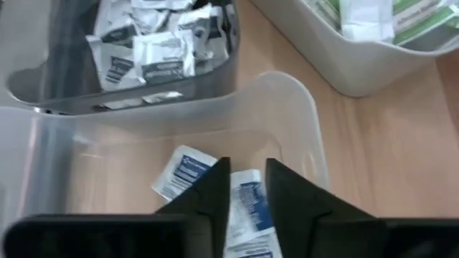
Is the robot's tool lined up with the dark bin at 115,79, allowing 5 centimeters of error? Return JSON.

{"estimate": false}

fingers to the green-and-white strips at 401,18 how far
(in cm) Return JSON.

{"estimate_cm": 15.8}

Give me the side offset to the white bin at 358,57, measured from the fingertips. (in cm) Return JSON. Count left as positive.

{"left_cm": -7.1}

How far is the dark bin at 115,79 in front of your fingers, counting only the direction they point? (in cm) Return JSON.

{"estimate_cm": 10.2}

